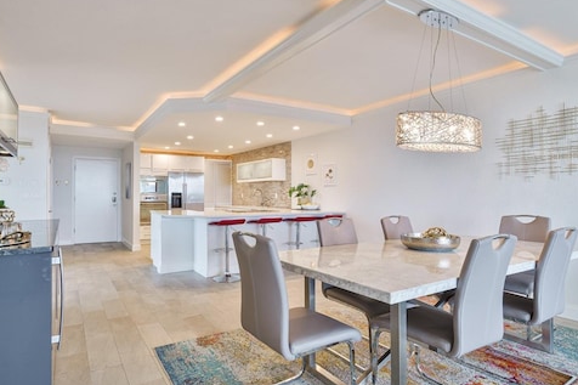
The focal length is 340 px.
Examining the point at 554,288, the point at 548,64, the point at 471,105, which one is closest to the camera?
the point at 554,288

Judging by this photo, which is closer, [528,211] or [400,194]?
[528,211]

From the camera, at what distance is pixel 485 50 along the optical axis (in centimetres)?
338

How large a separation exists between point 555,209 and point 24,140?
21.2 ft

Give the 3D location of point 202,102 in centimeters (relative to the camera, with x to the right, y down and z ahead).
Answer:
(-117, -119, 435)

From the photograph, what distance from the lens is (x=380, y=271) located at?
6.21 ft

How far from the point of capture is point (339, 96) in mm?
4676

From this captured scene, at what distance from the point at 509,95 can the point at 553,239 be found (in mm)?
2370

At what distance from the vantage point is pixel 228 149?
799 cm

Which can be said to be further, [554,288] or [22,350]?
[554,288]

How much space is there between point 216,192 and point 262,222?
164 inches

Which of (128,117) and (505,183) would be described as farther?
(128,117)

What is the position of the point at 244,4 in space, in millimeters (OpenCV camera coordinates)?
(-320, -1307, 2314)

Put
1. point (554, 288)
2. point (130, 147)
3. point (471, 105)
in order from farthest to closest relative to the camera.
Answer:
1. point (130, 147)
2. point (471, 105)
3. point (554, 288)

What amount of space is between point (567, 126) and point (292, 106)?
3043mm

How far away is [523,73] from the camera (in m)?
3.78

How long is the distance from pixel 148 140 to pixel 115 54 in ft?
11.7

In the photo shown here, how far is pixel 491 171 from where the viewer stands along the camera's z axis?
157 inches

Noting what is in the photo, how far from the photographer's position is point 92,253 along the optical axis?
239 inches

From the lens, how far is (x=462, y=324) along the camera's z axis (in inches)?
66.0

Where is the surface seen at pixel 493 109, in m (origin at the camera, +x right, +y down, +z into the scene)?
(2.23, -0.91, 4.00)

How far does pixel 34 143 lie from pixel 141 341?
12.0ft

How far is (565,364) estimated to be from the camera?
2.55 m
